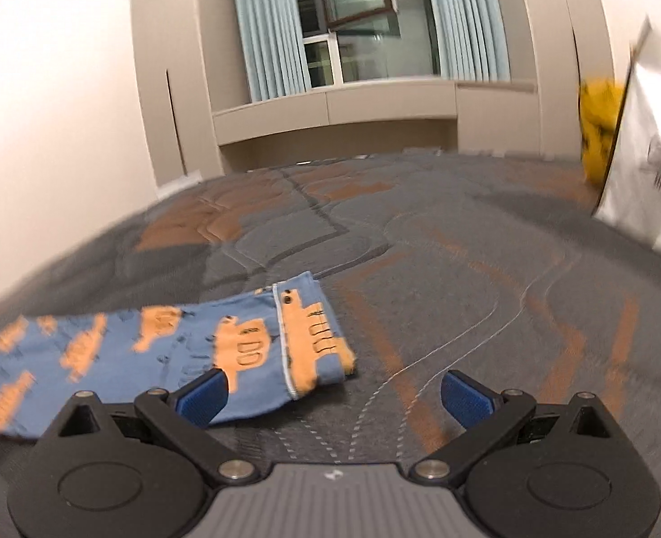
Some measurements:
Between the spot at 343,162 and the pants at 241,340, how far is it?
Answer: That's roughly 100.3 centimeters.
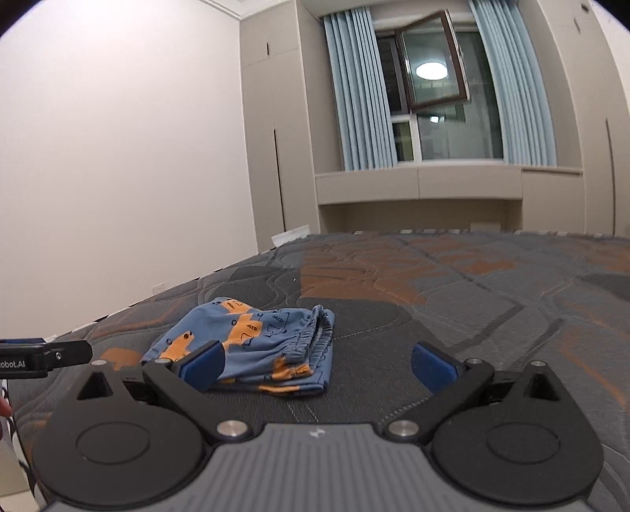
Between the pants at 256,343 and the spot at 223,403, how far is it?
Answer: That's roughly 9.0 centimeters.
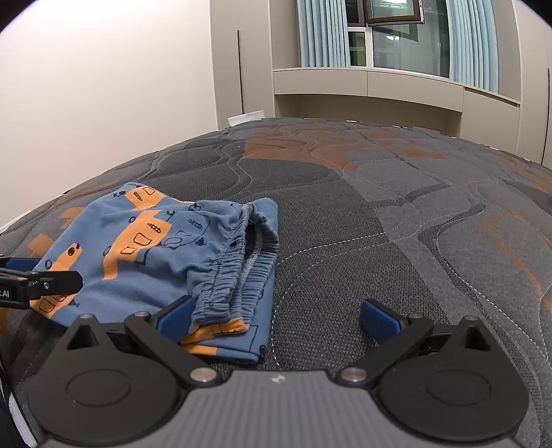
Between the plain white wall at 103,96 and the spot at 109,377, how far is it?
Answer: That's roughly 166.7 centimeters.
